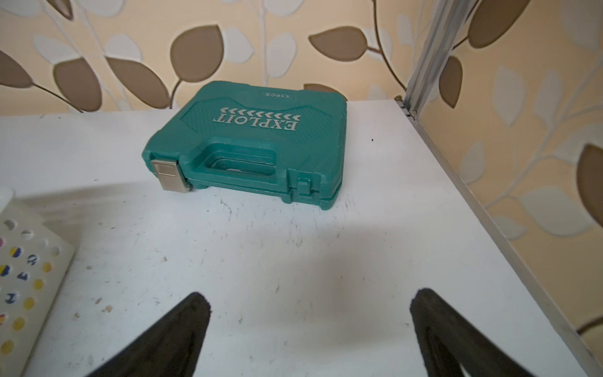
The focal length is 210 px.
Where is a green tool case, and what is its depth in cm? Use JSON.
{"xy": [248, 144], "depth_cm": 26.2}
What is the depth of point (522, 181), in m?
0.28
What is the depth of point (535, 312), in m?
0.20
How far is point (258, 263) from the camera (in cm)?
22.7
